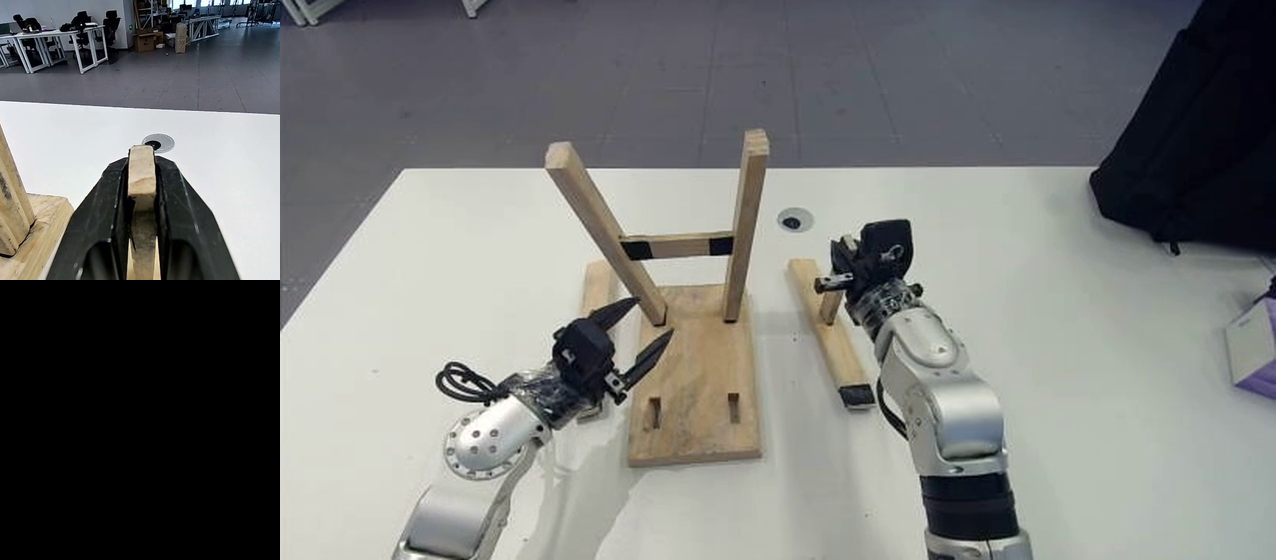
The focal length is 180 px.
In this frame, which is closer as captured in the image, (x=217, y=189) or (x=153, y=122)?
(x=217, y=189)

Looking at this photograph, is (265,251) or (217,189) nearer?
(265,251)

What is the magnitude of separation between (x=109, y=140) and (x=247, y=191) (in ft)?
0.73

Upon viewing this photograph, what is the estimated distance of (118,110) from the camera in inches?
16.02

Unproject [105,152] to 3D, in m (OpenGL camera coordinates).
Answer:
(-0.056, -0.021, -0.291)

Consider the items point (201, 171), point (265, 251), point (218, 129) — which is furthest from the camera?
point (218, 129)

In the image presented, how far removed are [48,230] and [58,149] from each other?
0.550 feet

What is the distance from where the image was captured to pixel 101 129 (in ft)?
1.15

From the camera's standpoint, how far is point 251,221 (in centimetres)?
17.7

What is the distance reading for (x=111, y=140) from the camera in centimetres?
31.6

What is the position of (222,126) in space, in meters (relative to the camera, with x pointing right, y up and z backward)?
(0.147, 0.023, -0.315)

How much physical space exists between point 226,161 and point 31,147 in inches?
12.86

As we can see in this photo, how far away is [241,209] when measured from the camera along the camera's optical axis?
0.619ft

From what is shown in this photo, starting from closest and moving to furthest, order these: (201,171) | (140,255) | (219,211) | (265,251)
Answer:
(140,255) < (265,251) < (219,211) < (201,171)

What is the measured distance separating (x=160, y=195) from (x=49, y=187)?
0.730 feet

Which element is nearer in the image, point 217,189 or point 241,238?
point 241,238

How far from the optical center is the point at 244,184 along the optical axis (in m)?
0.21

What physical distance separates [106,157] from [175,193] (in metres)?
0.23

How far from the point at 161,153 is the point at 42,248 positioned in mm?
187

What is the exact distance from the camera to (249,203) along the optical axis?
0.19m

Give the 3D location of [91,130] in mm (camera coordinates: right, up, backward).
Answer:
(-96, 18, -352)

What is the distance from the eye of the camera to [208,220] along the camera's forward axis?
56 millimetres

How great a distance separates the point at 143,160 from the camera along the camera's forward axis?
0.08 meters
